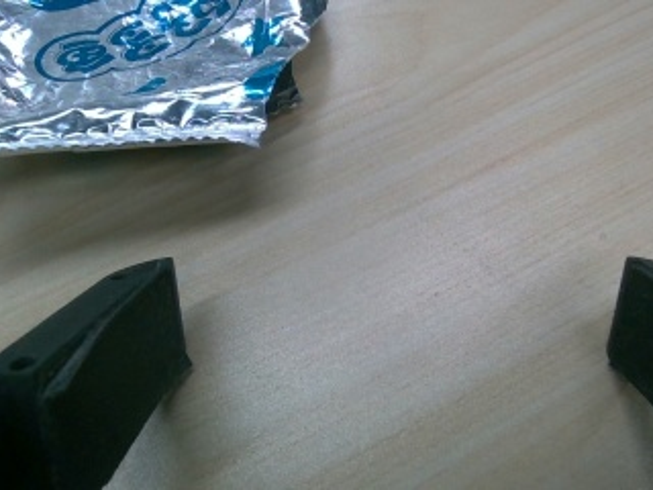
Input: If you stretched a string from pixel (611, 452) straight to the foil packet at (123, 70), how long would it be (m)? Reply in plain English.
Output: roughly 0.154 m
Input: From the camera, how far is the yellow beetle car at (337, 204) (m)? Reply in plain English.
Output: No yellow beetle car in view, so I can't say.
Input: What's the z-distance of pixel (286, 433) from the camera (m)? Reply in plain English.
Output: About 0.091 m.
